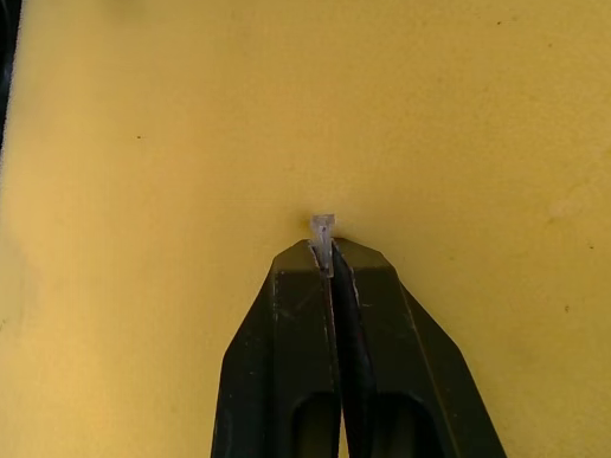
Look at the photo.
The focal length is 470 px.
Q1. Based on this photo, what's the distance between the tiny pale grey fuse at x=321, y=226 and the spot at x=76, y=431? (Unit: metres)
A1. About 0.102 m apart.

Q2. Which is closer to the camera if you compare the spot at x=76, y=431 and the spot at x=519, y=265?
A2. The spot at x=519, y=265 is in front.

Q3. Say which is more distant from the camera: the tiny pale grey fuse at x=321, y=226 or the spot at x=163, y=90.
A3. The spot at x=163, y=90 is more distant.

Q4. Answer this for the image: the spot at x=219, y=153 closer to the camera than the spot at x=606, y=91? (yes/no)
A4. no

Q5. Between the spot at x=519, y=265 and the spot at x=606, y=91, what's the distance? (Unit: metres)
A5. approx 0.031 m

